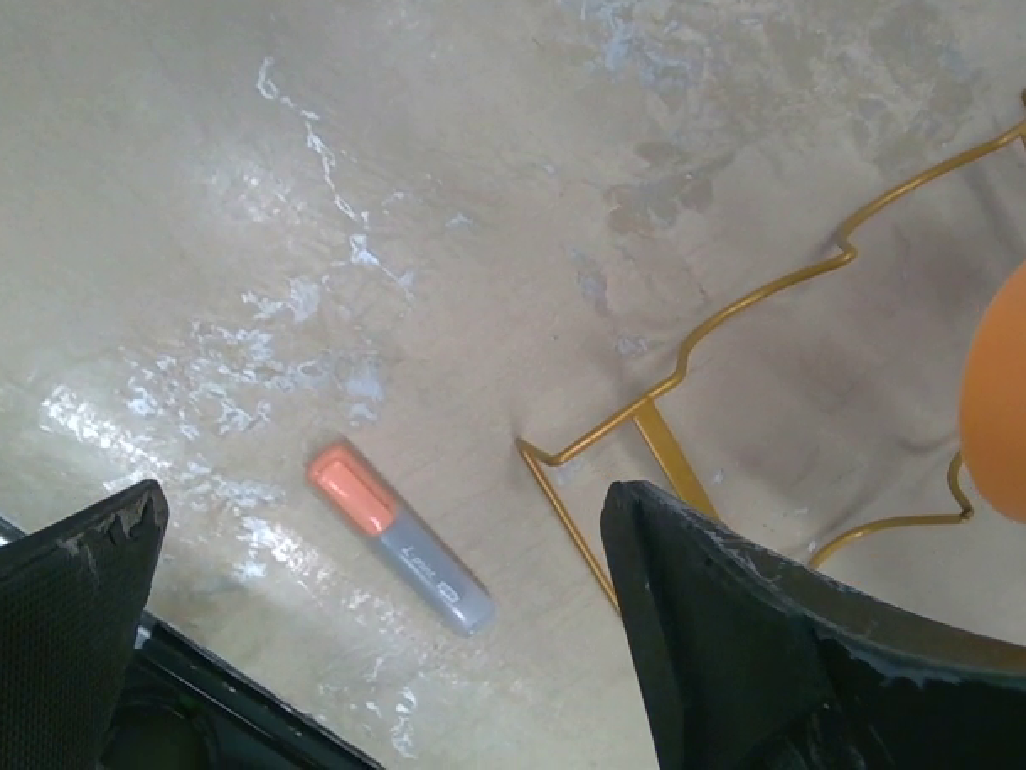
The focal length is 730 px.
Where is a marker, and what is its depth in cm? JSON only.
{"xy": [344, 475], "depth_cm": 33.6}
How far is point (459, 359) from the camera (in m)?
0.354
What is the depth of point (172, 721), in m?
0.325
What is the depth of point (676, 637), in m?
0.118
